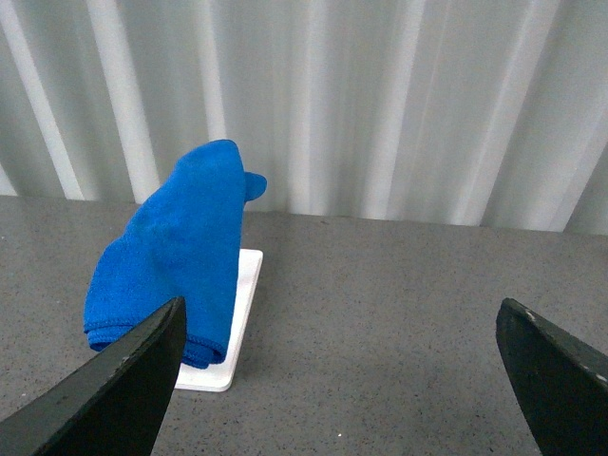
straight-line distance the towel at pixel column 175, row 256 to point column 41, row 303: 28 cm
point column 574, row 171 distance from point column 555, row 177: 3 cm
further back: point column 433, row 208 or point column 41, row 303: point column 433, row 208
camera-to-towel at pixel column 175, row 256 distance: 33 cm
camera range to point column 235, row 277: 37 cm
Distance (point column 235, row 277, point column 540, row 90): 56 cm
